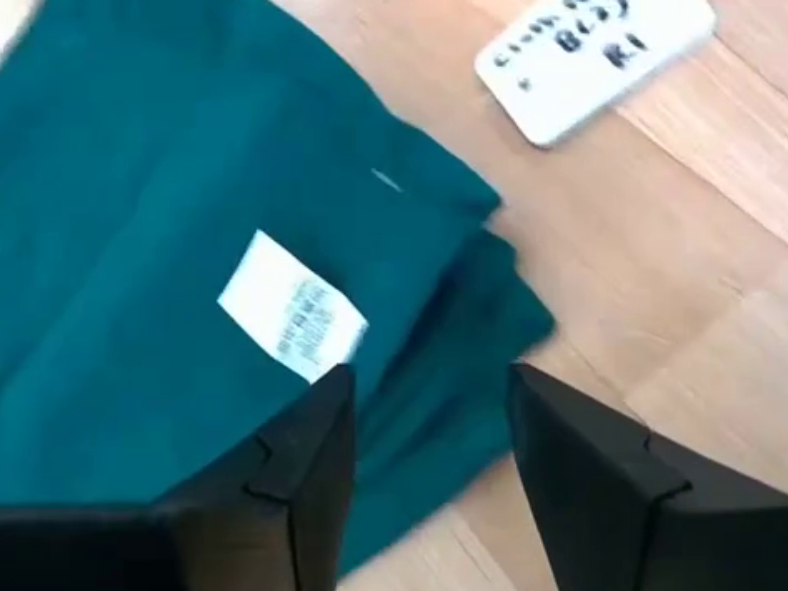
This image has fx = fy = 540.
the teal towel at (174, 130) ahead of fingertips along the tool axis: 11 cm
TCP to the small white tag along tool axis: 5 cm
horizontal and vertical fingertip correction for the teal towel: Left: 9 cm and up: 4 cm
the small white tag horizontal side vs hand: Left
